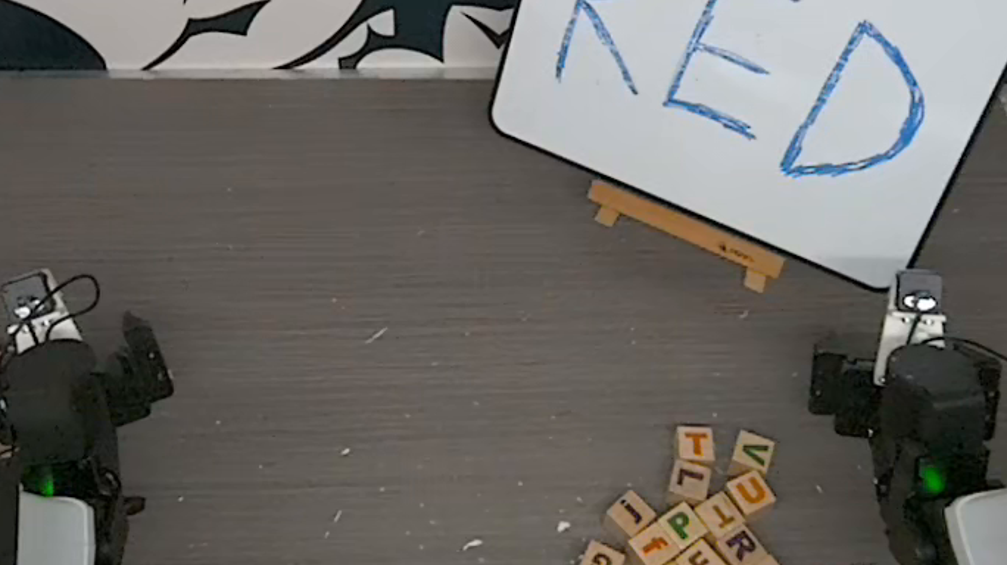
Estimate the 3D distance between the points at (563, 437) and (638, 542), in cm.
11.9
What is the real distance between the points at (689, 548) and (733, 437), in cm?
10.8
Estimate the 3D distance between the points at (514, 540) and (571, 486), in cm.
6.7
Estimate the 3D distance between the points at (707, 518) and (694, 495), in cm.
2.4
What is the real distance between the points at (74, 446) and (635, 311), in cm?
52.9
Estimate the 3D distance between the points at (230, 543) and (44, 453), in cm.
22.4
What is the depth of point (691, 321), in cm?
103.3
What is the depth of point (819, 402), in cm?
92.4
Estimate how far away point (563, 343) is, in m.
1.022
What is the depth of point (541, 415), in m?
0.974
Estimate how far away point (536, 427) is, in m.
0.959
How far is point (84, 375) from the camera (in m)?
0.735
